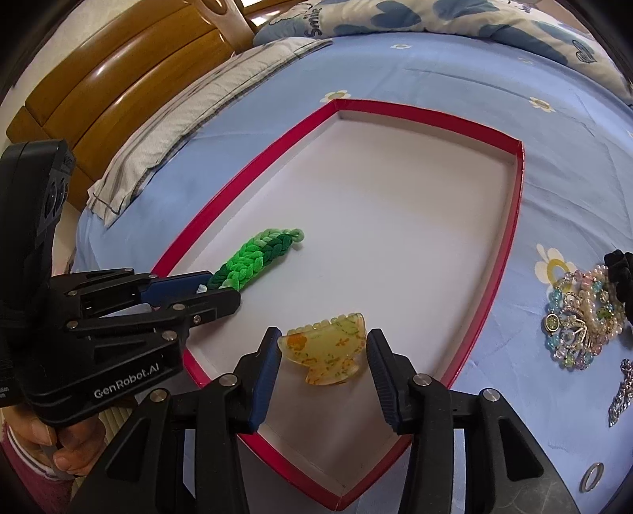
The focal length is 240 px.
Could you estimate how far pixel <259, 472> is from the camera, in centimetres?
11 centimetres.
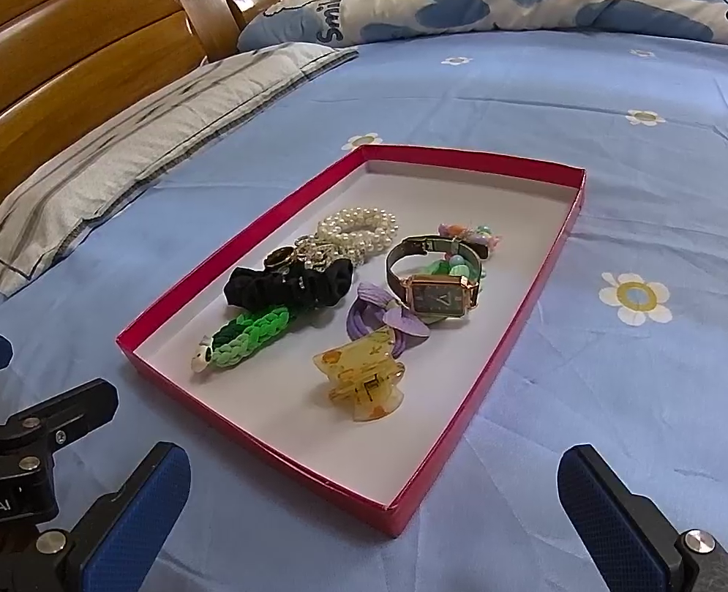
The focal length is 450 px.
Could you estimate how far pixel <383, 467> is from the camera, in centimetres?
19 centimetres.
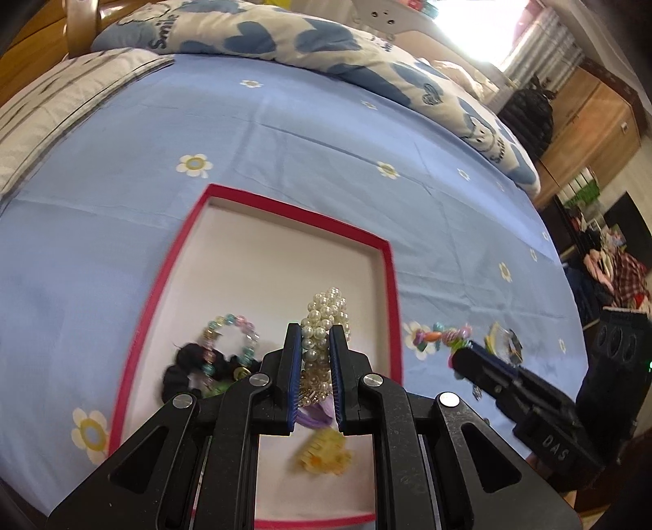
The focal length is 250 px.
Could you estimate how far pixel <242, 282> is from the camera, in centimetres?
22 centimetres.
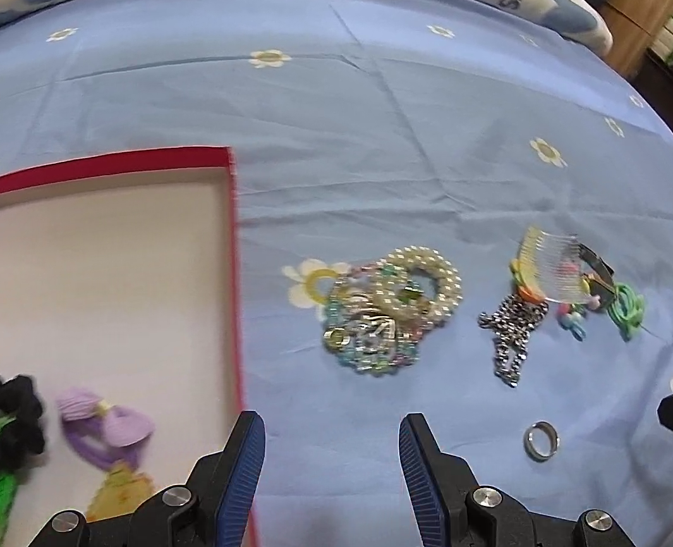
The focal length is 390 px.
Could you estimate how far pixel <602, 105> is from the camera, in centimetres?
58 centimetres.
